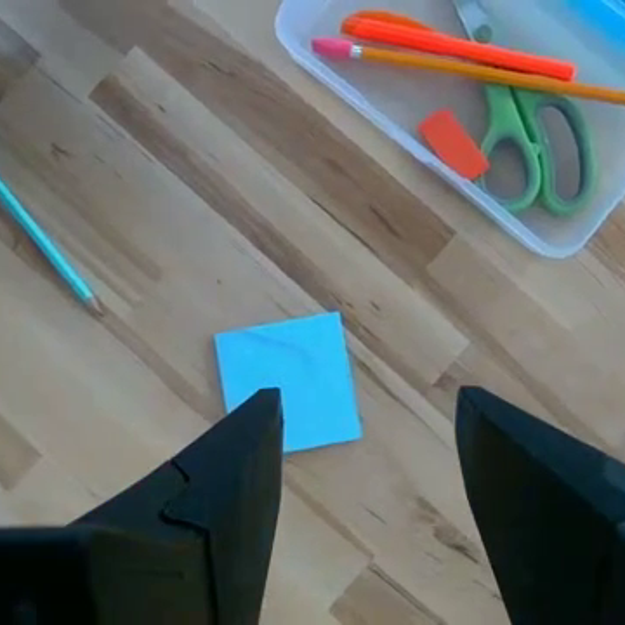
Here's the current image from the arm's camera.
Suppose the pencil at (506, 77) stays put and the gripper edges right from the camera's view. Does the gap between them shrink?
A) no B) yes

B

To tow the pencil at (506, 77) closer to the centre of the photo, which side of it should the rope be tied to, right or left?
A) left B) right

A

